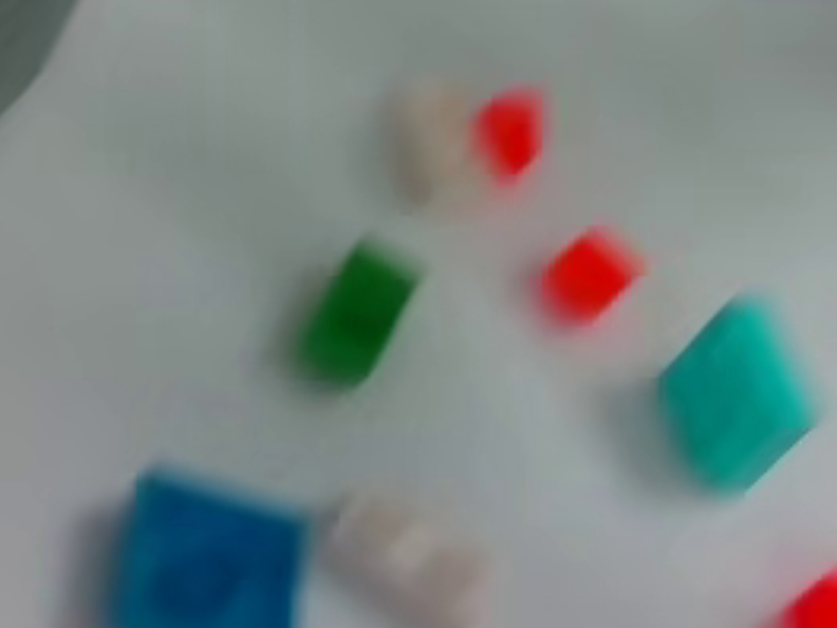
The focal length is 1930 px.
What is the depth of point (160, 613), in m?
0.33
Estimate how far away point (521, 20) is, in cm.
50.8
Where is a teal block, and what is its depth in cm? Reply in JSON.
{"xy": [733, 391], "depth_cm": 41.0}
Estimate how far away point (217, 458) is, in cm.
36.9
